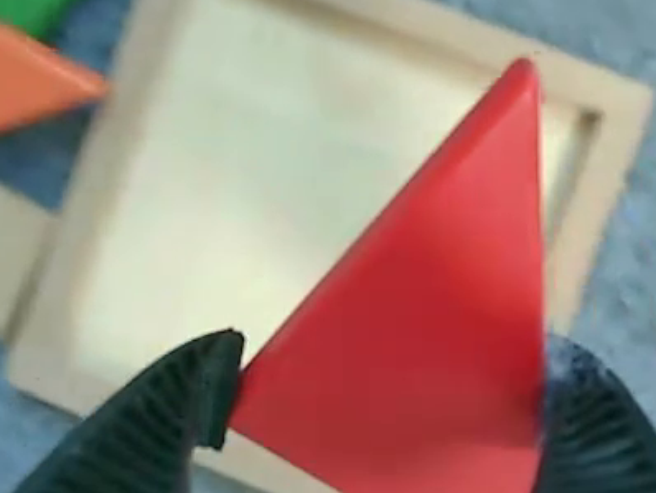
> how much deeper in the frame is pixel (399,61) than the red triangle seen at (424,342)
(in cm) Answer in JSON.
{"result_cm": 6.9}
> Is it pixel (269,470) or pixel (246,409) that's closer to the camera? Answer in JSON.
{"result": "pixel (246,409)"}
> How far does the camera sit from pixel (159,485)? (in cm) Answer in JSON.
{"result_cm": 9.0}
